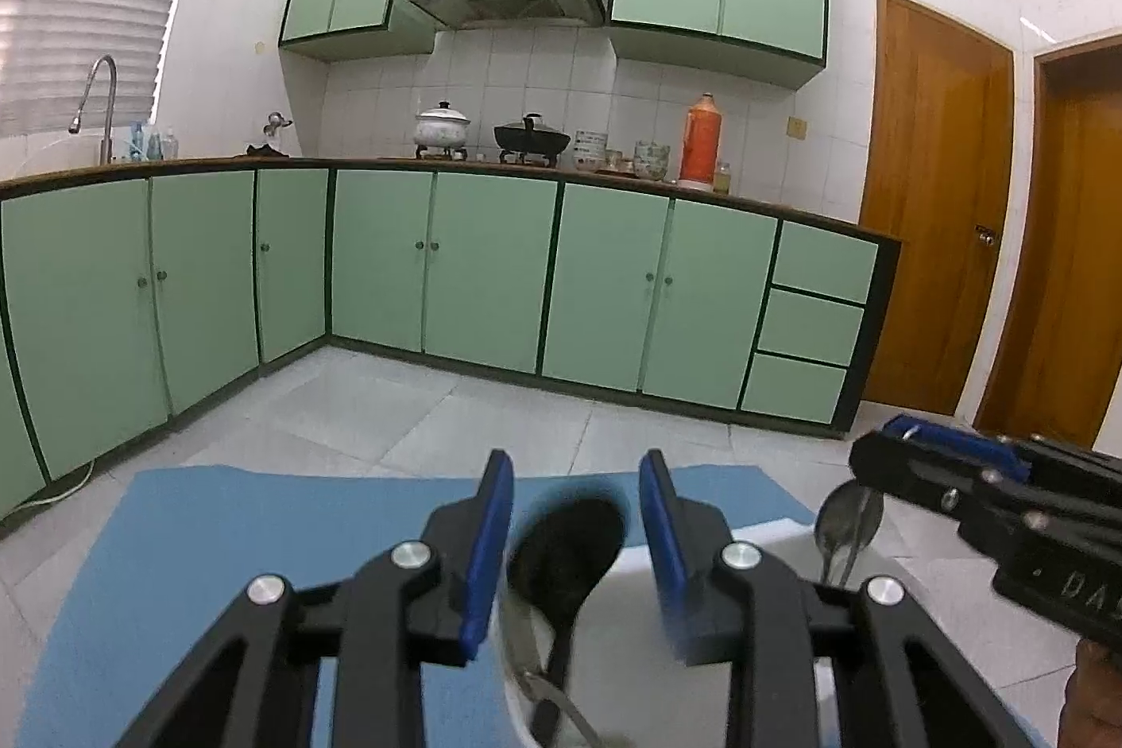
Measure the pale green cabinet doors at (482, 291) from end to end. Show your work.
Actual size ≈ 68.3 cm
Edge pixels: (474, 362), (497, 178)
Apparent size = √((497 − 474)² + (362 − 178)²) = 185 px
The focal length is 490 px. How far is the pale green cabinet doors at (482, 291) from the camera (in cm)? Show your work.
Distance = focal length × actual size ÷ apparent size = 490 × 68.3 ÷ 185 = 180.9 cm
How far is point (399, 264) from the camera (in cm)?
176.1
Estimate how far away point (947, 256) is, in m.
1.866
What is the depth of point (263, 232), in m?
1.390
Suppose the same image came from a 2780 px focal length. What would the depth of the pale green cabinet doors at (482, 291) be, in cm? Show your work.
Distance = focal length × actual size ÷ apparent size = 2780 × 68.3 ÷ 185 = 1026.3 cm
